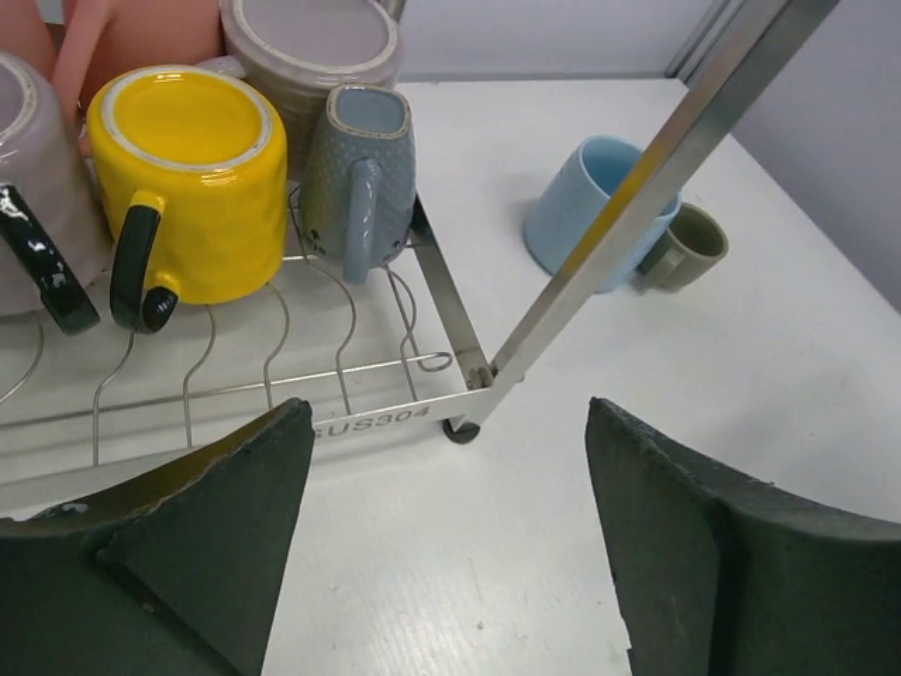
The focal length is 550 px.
From the camera's perspective, if the gripper moves sideways to knock the grey cup at pixel (693,245) aside, is the gripper side farthest from the grey cup at pixel (693,245) its right or left? Answer: left
Consider two claims. First: the mug at pixel (186,140) is farther from the lens than the grey cup at pixel (693,245). Second: the grey cup at pixel (693,245) is farther from the lens than the mug at pixel (186,140). Which one is wrong, the second claim or the first claim? Answer: the first claim
When rendering a z-buffer whose values increase with distance from the camera, which has the smaller value, the light blue cup at pixel (570,203) or the mug at pixel (186,140)? Answer: the mug
Someone meant to say 'the right one' of the grey cup at pixel (693,245) and the mug at pixel (186,140), as the camera sees them, but said 'the left one' by mistake. Which did they intend, the mug at pixel (186,140) or the grey cup at pixel (693,245)? Answer: the grey cup
Wedging a spacer between the mug at pixel (186,140) and the light blue cup at pixel (570,203), should it be placed just right or left of the mug at pixel (186,140) in the image? Answer: right
